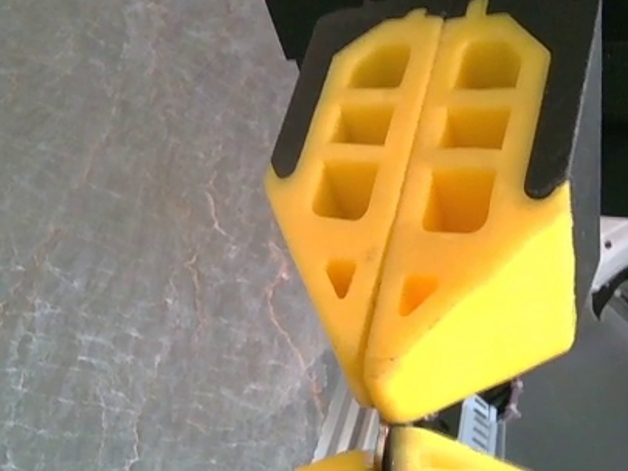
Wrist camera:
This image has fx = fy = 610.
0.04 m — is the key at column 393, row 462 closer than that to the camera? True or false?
False
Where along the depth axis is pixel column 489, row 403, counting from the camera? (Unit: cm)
55.4 cm
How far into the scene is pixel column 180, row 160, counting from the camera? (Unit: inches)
19.4 in
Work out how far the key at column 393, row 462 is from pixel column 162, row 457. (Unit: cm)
30.8 cm
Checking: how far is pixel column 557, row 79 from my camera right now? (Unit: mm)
89 mm
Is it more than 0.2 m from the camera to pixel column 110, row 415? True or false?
True
